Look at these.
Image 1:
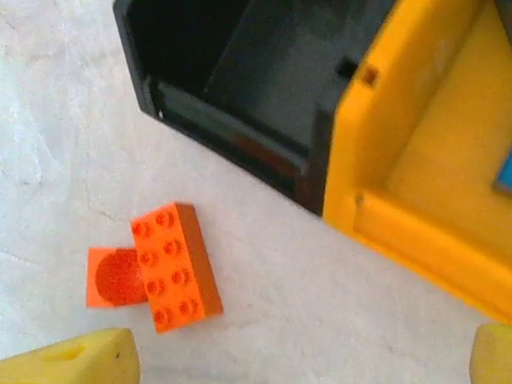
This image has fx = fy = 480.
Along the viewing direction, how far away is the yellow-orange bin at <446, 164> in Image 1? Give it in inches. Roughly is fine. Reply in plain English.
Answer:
Somewhere near 9 in.
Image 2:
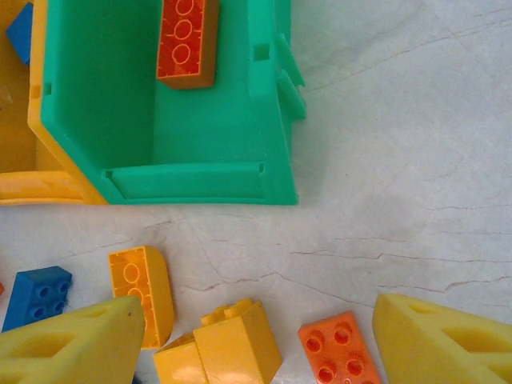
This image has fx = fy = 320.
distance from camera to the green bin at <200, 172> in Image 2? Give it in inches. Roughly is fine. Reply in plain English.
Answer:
6 in, roughly.
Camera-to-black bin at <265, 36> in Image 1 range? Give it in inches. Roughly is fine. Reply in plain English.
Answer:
The black bin at <265, 36> in Image 1 sits about 11 in away.
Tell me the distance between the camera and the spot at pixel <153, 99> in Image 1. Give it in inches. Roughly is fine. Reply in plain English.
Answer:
Looks like 10 in.
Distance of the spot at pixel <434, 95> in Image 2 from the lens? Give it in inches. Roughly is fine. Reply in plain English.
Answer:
About 7 in.
